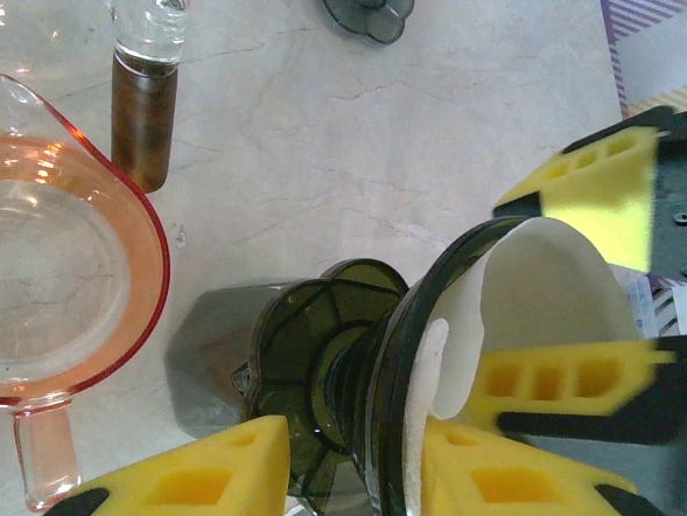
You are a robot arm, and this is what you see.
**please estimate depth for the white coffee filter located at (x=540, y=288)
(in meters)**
0.13 m

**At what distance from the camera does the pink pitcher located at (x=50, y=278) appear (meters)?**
0.20 m

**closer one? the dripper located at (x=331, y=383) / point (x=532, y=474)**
point (x=532, y=474)

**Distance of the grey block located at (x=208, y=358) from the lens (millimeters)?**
238 mm

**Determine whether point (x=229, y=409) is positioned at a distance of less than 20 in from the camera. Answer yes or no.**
yes

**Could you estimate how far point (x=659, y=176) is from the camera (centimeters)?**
15 cm

